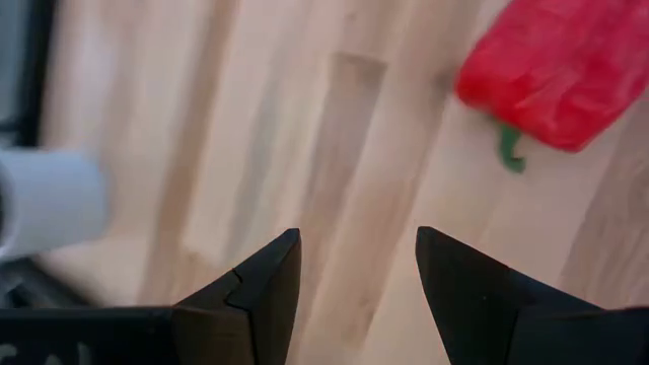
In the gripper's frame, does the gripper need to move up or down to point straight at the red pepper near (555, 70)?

up

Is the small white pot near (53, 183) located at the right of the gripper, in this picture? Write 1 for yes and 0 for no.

0

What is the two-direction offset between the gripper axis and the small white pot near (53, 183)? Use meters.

0.257m left, then 0.041m down

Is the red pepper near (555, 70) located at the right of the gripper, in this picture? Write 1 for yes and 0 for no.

1

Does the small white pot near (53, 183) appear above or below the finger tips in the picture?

above

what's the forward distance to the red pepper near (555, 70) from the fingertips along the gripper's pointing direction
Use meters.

0.037m

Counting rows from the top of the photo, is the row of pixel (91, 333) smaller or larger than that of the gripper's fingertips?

larger

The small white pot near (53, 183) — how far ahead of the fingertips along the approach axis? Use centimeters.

17.7cm

